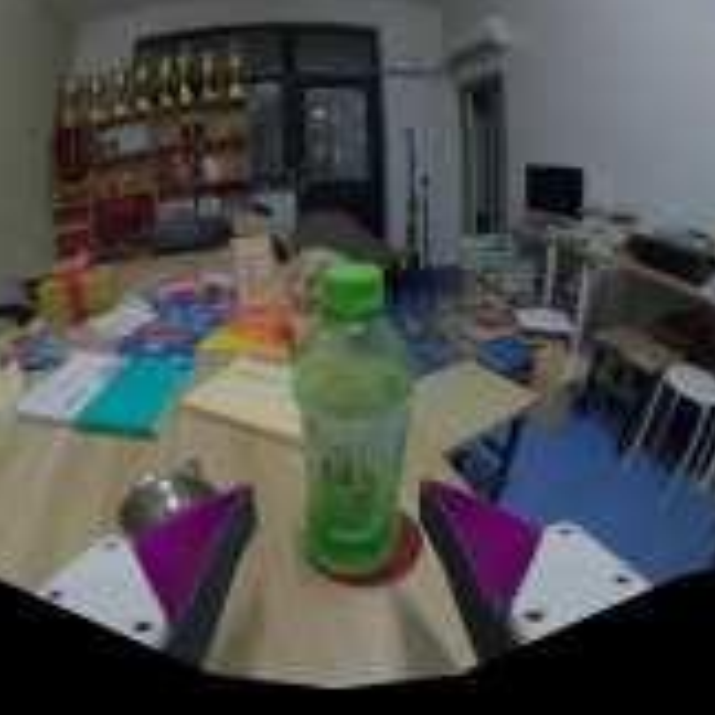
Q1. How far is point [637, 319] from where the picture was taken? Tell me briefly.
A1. It's roughly 184 cm from the lens.

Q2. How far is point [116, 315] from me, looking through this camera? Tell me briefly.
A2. Maybe 73 cm.

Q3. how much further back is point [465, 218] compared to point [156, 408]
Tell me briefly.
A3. Close to 342 cm.

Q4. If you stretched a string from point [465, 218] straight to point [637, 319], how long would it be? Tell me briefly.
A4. It's about 244 cm.

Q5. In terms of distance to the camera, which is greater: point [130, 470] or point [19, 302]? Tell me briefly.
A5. Point [19, 302] is the farther one.

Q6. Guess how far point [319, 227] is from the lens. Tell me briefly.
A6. Maybe 286 cm.

